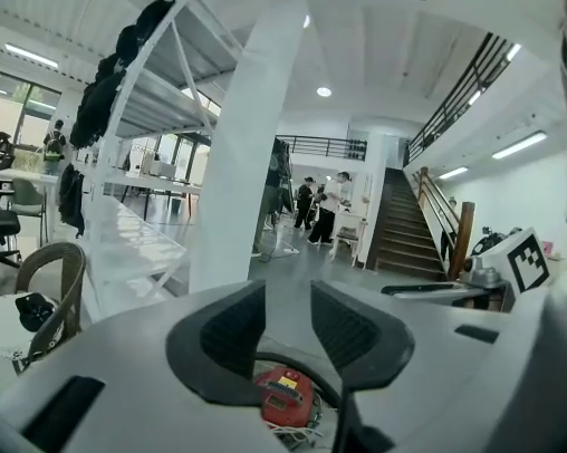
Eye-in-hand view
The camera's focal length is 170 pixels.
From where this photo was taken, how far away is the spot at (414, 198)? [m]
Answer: 3.500 meters
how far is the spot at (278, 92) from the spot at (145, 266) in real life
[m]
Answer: 1.111 meters
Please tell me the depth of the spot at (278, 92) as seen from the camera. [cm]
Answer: 72.9 centimeters
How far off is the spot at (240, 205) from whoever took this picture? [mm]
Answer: 764 millimeters
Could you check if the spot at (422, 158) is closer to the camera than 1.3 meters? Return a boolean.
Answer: false
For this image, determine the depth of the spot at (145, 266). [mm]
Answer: 676 millimeters
